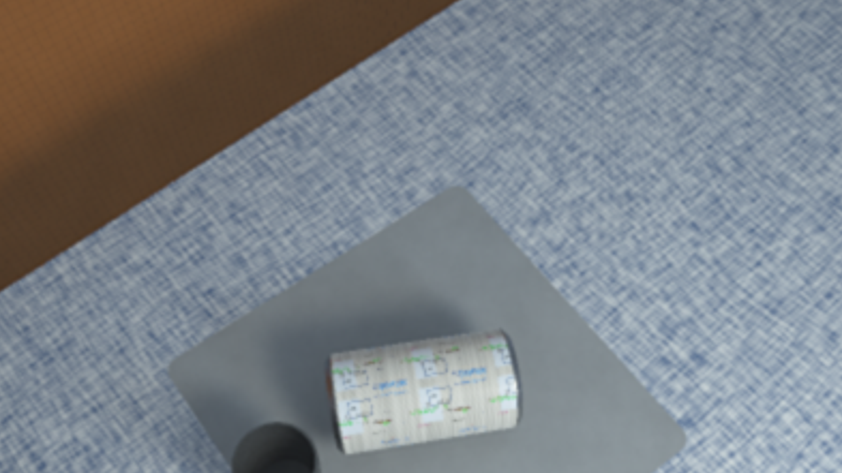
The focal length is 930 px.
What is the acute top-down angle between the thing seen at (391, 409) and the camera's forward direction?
approximately 81°
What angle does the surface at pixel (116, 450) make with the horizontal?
approximately 0°
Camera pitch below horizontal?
approximately 59°
